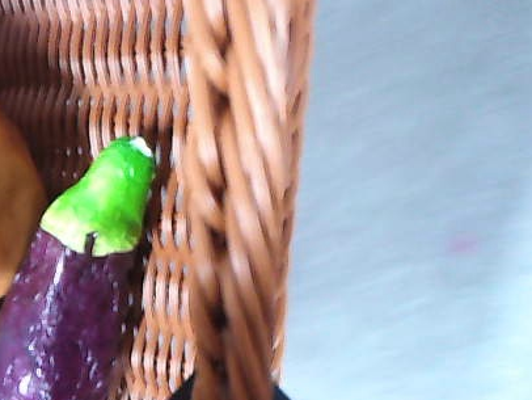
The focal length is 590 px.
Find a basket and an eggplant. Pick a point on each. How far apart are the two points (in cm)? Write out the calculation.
Basket: pixel (81, 68), depth ≈ 19.8 cm
Eggplant: pixel (58, 332), depth ≈ 17.5 cm
Difference across the image ≈ 8.6 cm
Depth difference = 19.8 − 17.5 = 2.3 cm
Straight-line distance = √(difference across the image² + depth difference²) = √(8.6² + 2.3²) = 8.9 cm
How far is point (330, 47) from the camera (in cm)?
31.0
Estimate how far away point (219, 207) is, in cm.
9.4
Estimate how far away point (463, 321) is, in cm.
31.6
